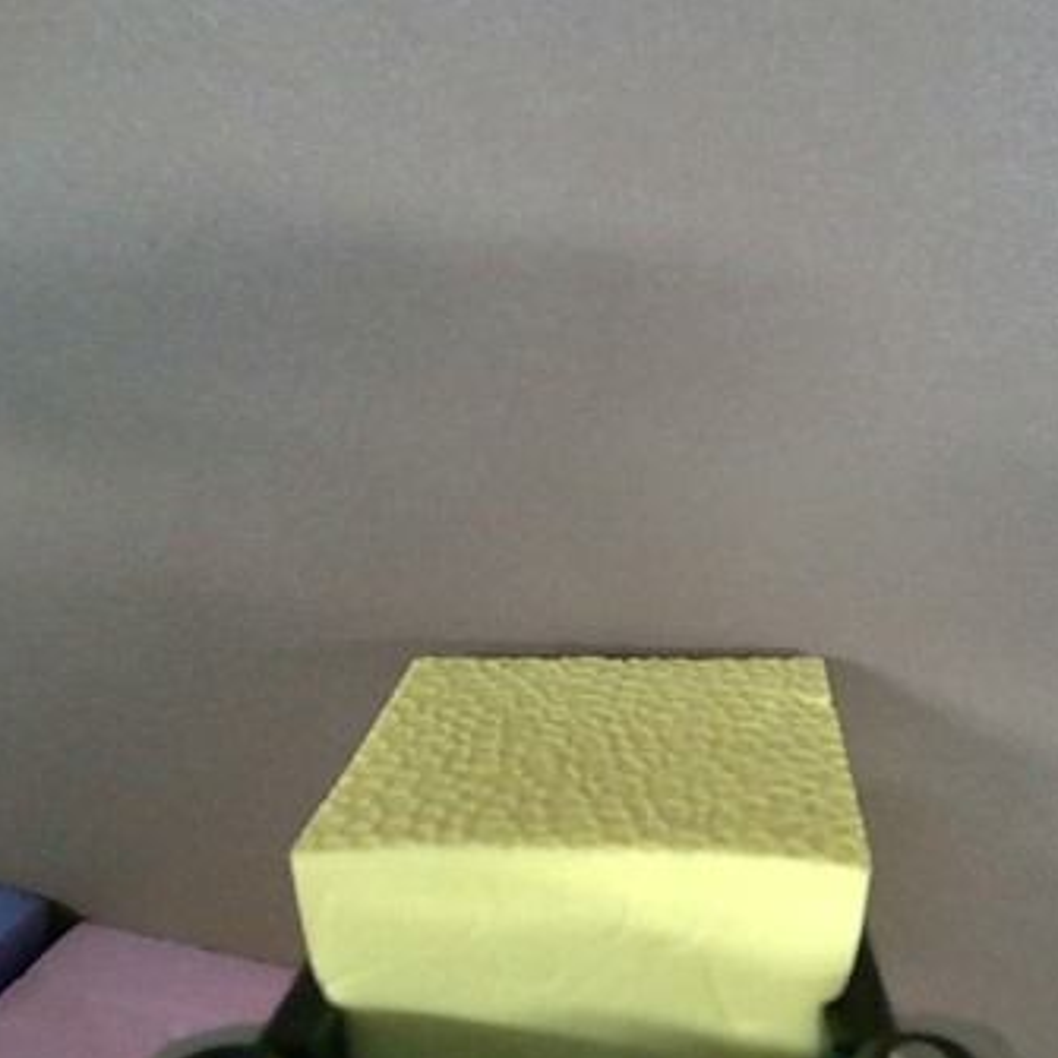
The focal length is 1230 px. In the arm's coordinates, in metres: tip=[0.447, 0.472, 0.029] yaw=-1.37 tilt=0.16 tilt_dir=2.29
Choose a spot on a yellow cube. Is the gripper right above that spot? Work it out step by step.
Yellow cube: at (589, 955)
Where the gripper would land: (599, 945)
Error right in the image ≈ 0.006 m
Error up in the image ≈ 0.020 m
Image right, in the arm's axes = (cos(yaw), sin(yaw)) = (cos(-1.37), sin(-1.37)) = (0.199, -0.980)
Image up, in the arm's axes = (-sin(yaw), cos(yaw)) = (0.980, 0.199)
Move = error right * image right + error up * image up = 0.006 * (0.199, -0.980) + 0.020 * (0.980, 0.199) = (0.021, -0.002) m
Target = tip + move = (0.447, 0.472) + (0.021, -0.002) = (0.468, 0.470) m
Distance to move = sqrt(0.021^2 + (-0.002)^2) = 0.021 m
Lined up (within 0.02 m)? 0.021 >= 0.02, so no
